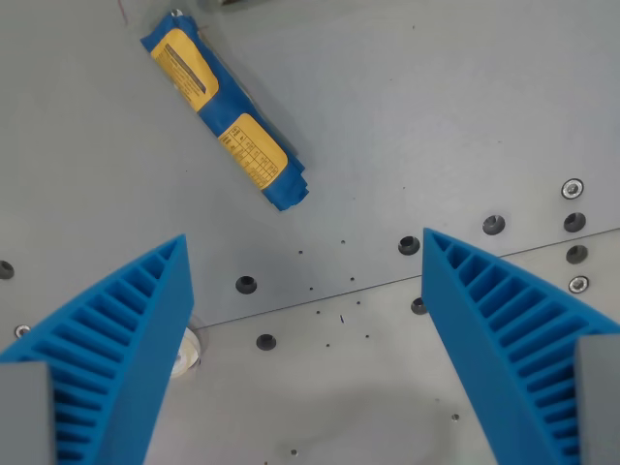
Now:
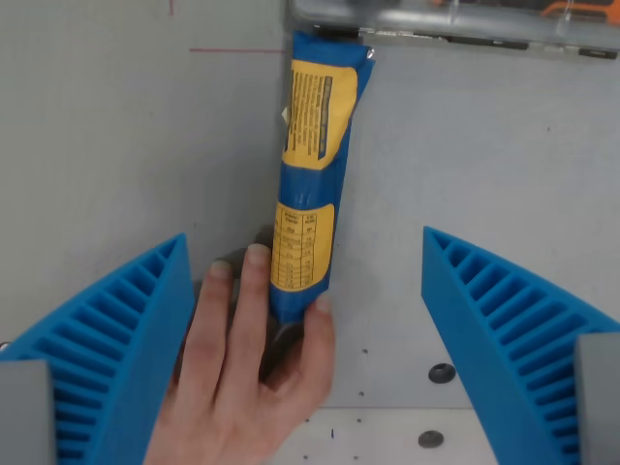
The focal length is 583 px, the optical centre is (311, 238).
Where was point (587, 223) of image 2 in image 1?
[470, 90]
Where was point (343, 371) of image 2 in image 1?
[331, 263]
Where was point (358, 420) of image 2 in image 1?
[358, 303]
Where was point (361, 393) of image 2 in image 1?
[352, 278]
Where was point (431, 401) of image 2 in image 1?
[408, 271]
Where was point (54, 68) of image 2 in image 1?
[62, 83]
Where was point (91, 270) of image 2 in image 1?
[125, 226]
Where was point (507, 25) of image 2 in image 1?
out of view
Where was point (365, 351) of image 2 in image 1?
[343, 241]
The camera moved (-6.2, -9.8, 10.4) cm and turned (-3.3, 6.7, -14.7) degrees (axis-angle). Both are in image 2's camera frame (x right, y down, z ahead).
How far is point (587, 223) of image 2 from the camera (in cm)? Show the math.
Match in image 1: (470, 90)
Lens distortion: small
Corrected for the turn = (470, 90) rotated by (3.3, -6.7, 14.7) degrees = (437, 95)
Disparity in x = 437 - 587 = -150 px
Pixels from centre = 437 - 311 = 126 px
Depth = (focal length · move right - pixels from centre · move ahead) / disparity = (583 · (-6.2) - 126 · 10.4) / (-150) = (-3614.6 - 1310.4) / (-150) = -4925 / (-150) = 32.8 cm
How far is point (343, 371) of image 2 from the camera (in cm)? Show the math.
Match in image 1: (331, 263)
Lens distortion: small
Corrected for the turn = (331, 263) rotated by (3.3, -6.7, 14.7) degrees = (261, 225)
Disparity in y = 225 - 371 = -146 px
Pixels from centre = 225 - 238 = -13 px
Depth = (focal length · move down - pixels from centre · move ahead) / disparity = (583 · (-9.8) - (-13) · 10.4) / (-146) = (-5713.4 - (-135.2)) / (-146) = -5578.2 / (-146) = 38.2 cm
